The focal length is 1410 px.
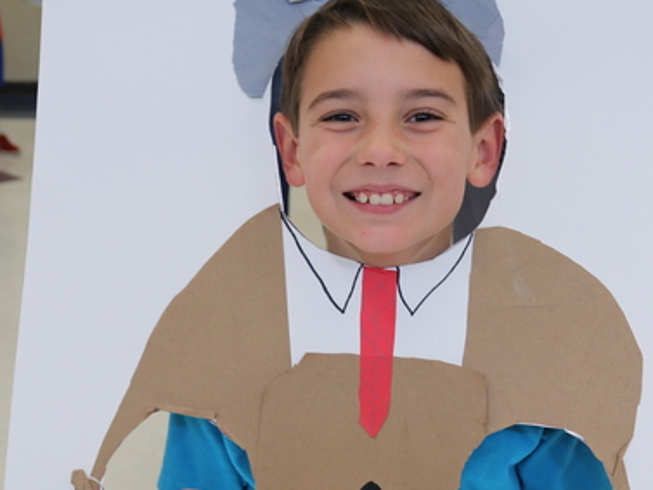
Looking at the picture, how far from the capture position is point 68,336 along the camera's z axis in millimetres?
1030

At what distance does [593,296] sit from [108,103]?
1.23 feet

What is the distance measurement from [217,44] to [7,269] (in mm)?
3761

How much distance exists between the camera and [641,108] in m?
1.00

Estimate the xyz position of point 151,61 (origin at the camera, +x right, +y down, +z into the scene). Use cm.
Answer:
(-13, -13, 104)

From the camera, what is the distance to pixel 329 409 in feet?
3.25

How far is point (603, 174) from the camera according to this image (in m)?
1.01

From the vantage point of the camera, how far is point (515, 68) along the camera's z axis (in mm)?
1014

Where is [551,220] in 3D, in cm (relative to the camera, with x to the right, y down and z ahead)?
(16, -2, 101)

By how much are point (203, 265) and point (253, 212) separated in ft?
0.17

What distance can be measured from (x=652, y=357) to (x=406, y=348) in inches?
6.9

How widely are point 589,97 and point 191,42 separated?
0.96ft

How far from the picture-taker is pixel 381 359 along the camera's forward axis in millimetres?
995

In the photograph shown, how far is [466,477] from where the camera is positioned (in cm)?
99

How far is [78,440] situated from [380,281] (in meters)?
0.24

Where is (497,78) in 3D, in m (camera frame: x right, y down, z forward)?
(0.12, -0.12, 1.01)

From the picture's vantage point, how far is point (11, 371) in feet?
12.3

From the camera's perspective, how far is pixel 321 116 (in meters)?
1.00
